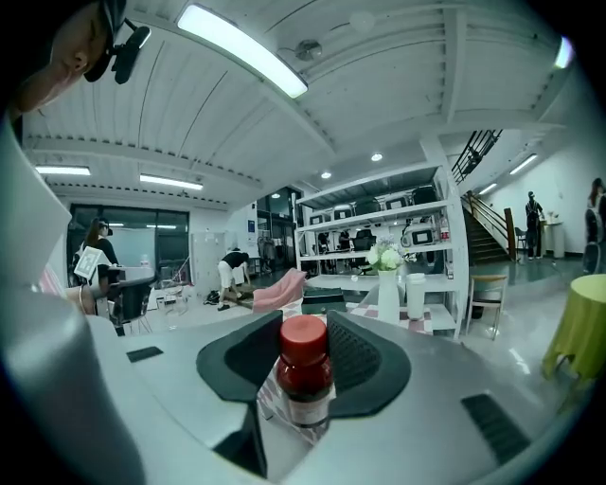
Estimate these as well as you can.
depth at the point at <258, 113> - 1.45 m.
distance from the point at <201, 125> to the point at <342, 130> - 2.09 m.
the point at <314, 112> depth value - 1.54 m.
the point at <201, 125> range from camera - 1.38 m.
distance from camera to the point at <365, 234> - 2.80 m.
